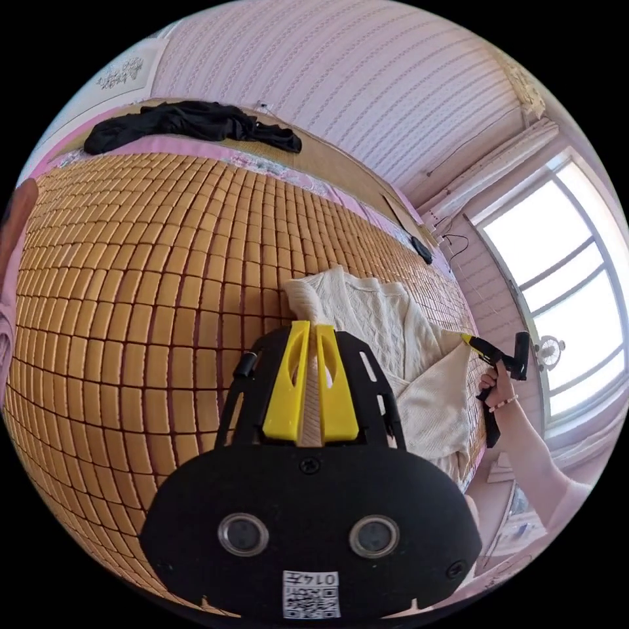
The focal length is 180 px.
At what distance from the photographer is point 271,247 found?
27.7cm

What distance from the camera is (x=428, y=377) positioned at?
1.106 ft

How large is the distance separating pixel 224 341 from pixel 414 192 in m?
2.17

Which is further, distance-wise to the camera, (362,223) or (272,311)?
(362,223)

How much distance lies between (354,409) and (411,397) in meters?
0.31

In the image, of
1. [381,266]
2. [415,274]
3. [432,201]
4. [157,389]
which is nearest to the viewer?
[157,389]

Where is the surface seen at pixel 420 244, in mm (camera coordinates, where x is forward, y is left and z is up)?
(811, -531, 392)

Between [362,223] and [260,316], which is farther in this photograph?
[362,223]

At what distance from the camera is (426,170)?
4.037 feet

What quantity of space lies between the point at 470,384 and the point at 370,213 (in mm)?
765

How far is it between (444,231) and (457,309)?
4.293 ft

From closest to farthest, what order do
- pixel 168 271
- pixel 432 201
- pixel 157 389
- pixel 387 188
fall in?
1. pixel 157 389
2. pixel 168 271
3. pixel 387 188
4. pixel 432 201

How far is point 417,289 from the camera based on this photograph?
540mm

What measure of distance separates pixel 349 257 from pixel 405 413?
328 millimetres

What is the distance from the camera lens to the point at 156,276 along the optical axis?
16.1cm

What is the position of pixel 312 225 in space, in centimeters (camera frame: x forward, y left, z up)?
(36.5, 1.1, 20.3)

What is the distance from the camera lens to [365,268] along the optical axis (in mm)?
398

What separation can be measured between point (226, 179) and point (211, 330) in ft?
1.05

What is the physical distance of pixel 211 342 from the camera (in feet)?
0.58

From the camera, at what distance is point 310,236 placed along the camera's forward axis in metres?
0.35

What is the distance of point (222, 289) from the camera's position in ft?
0.68

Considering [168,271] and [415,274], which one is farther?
[415,274]

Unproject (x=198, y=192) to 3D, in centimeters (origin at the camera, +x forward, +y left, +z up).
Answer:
(23.4, 20.7, 22.2)
